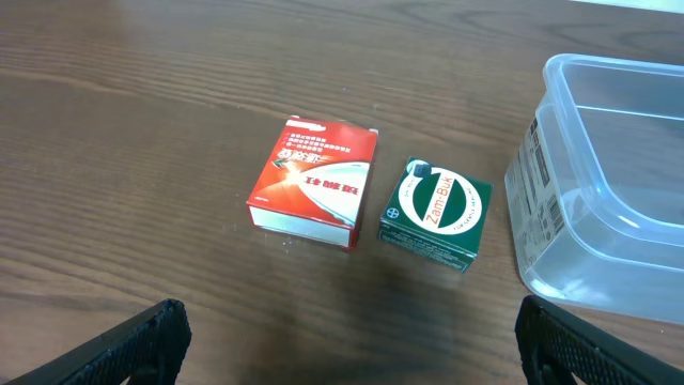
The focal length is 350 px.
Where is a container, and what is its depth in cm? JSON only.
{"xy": [594, 174], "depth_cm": 15.3}
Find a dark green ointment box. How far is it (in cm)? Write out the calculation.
Location: (435, 210)
Edges: (391, 197), (482, 229)
Apparent span = √((482 − 391)² + (229 − 197)²) = 96 px
True span ≈ 6.1 cm
Depth = focal length × true span / apparent span = 350 × 6.1 / 96 = 22.2 cm
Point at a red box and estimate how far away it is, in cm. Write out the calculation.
Location: (307, 194)
Edges: (264, 168), (363, 190)
Apparent span = √((363 − 264)² + (190 − 168)²) = 101 px
True span ≈ 6.9 cm
Depth = focal length × true span / apparent span = 350 × 6.9 / 101 = 23.9 cm
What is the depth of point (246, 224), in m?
0.245
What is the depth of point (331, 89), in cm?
34.2
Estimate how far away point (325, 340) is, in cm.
20.0
